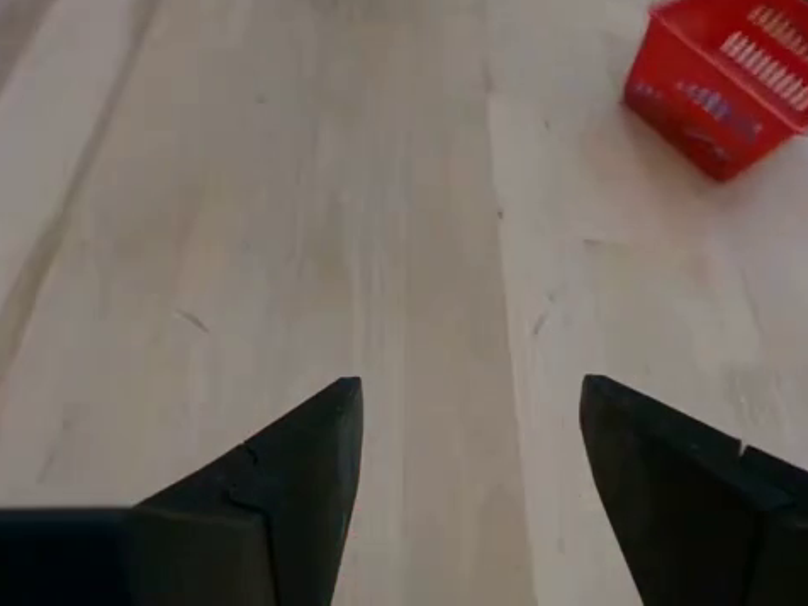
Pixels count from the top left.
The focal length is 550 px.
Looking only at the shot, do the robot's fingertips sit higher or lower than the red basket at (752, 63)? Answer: lower
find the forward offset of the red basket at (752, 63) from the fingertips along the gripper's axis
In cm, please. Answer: 31.9 cm
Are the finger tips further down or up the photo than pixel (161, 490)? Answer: up
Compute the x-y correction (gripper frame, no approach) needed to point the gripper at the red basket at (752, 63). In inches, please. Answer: 8.7 in to the right, 3.1 in up
